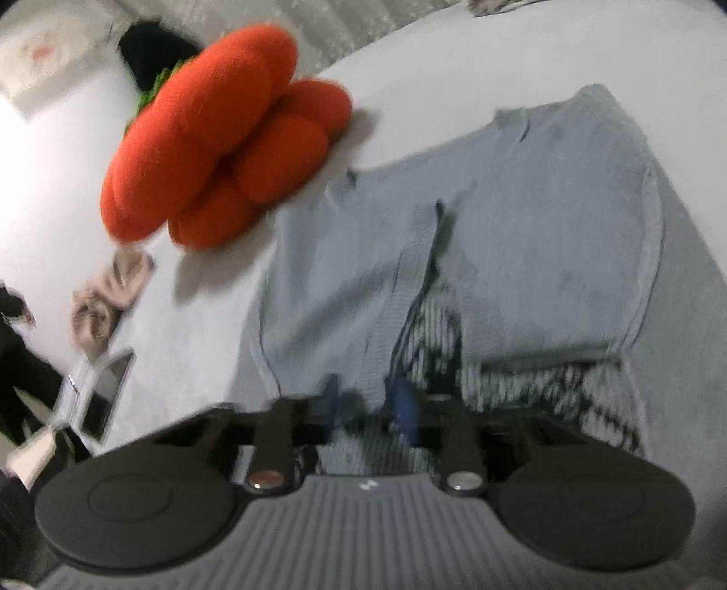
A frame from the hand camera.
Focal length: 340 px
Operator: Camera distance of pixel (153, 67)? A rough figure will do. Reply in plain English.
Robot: From the lens, pixel (153, 67) is about 147 cm away.
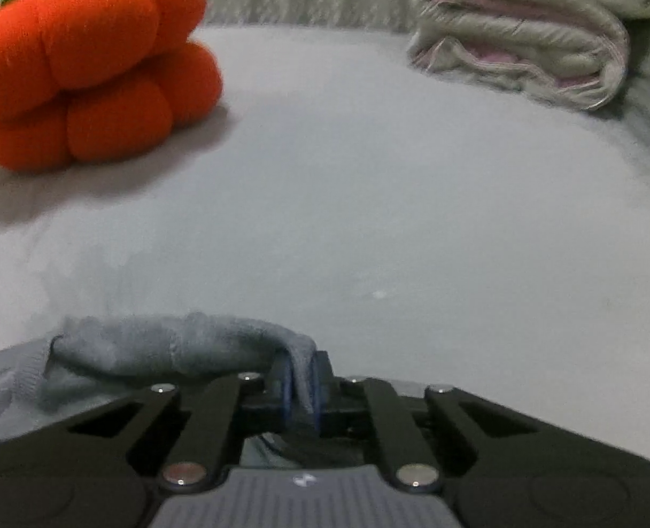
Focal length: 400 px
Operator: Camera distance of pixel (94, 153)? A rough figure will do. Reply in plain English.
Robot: From the lens, pixel (94, 153) is about 37 cm away.
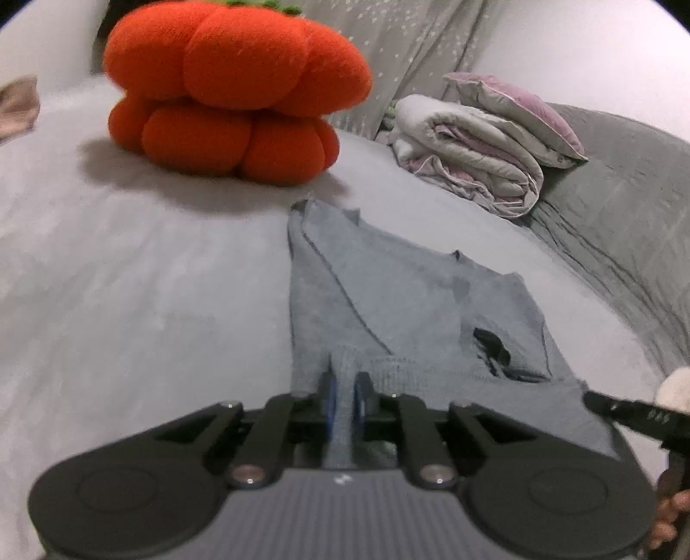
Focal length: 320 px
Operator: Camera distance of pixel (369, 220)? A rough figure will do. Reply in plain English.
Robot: From the lens, pixel (369, 220) is about 40 cm away.
